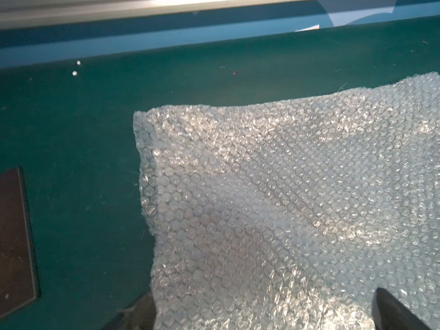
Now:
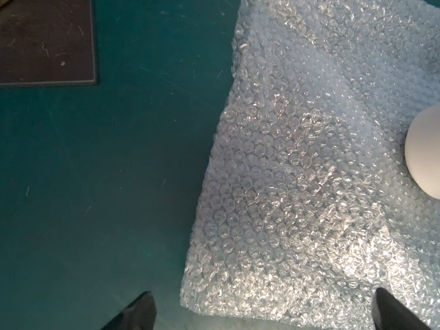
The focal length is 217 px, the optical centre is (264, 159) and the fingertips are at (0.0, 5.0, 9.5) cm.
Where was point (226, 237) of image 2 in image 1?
out of view
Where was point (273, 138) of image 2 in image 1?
[202, 270]
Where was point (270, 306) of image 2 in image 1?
out of view
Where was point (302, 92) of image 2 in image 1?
[214, 218]
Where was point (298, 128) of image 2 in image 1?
[220, 251]
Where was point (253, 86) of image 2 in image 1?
[168, 238]
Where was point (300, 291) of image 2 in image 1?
out of view
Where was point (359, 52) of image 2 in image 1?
[255, 158]
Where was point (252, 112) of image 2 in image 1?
[175, 258]
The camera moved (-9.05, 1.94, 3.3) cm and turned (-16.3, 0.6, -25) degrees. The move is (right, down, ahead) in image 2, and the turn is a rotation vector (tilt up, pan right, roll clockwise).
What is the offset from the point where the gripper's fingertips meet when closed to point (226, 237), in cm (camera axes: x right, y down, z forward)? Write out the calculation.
Same point in image 1: out of view, so can't triangulate
Depth by eye ~ 15.3 cm
Right of the camera ~ -2.7 cm
Down from the camera ~ 5.2 cm
From the fingertips = (right, down, depth) - fingertips = (-2.7, 5.2, 15.3) - (0.0, 5.0, 9.5) = (-2.7, 0.2, 5.8) cm
Between the fingers? no
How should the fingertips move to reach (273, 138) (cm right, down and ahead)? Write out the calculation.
Same point in image 1: (202, 270)
Lens distortion: small
With the camera's turn undone = (202, 270) rotated by (16.3, -0.6, 25) degrees = (179, 169)
Parallax in x = 179 - 273 = -94 px
Pixels from centre = 179 - 264 = -85 px
Depth = (focal length * move right - pixels from centre * move ahead) / parallax = (217 * (-9.05) - (-85) * 3.3) / (-94) = (-1963.85 - (-280.5)) / (-94) = -1683.35 / (-94) = 17.9 cm
Right of the camera = (x - centre x) * depth / focal length = (273 - 264) * 17.9 / 217 = 0.7 cm
Down from the camera = (y - centre y) * depth / focal length = (138 - 159) * 17.9 / 217 = -1.7 cm
From the fingertips = (right, down, depth) - fingertips = (0.7, -1.7, 17.9) - (0.0, 5.0, 9.5) = (0.7, -6.7, 8.4) cm
Between the fingers? no
